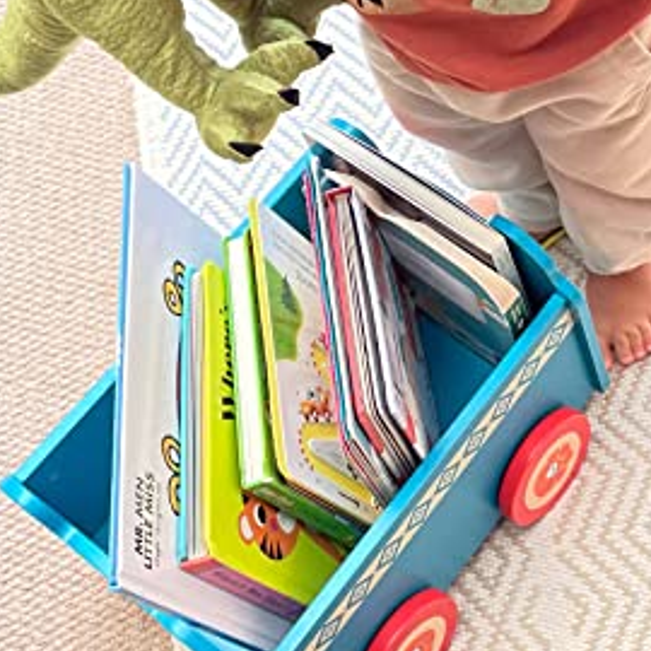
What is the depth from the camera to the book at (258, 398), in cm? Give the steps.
Opposite edges: (230, 236), (346, 550)
Physical size parallel to the image plane ≈ 20.2 cm
Size in pixels = √((346 − 230)² + (550 − 236)²) = 335 px
Focal length ≈ 1540 px
Depth = focal length × physical size / size in pixels = 1540 × 20.2 / 335 = 92.9 cm
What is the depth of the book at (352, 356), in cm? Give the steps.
Opposite edges: (304, 169), (388, 499)
Physical size parallel to the image plane ≈ 20.6 cm
Size in pixels = √((388 − 304)² + (499 − 169)²) = 341 px
Depth = focal length × physical size / size in pixels = 1540 × 20.6 / 341 = 93.0 cm
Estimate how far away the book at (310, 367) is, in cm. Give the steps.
Opposite edges: (258, 203), (340, 516)
Physical size parallel to the image plane ≈ 19.8 cm
Size in pixels = √((340 − 258)² + (516 − 203)²) = 324 px
Depth = focal length × physical size / size in pixels = 1540 × 19.8 / 324 = 94.1 cm
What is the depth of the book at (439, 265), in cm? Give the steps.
Opposite edges: (326, 176), (525, 325)
Physical size parallel to the image plane ≈ 15.6 cm
Size in pixels = √((525 − 326)² + (325 − 176)²) = 249 px
Depth = focal length × physical size / size in pixels = 1540 × 15.6 / 249 = 96.5 cm
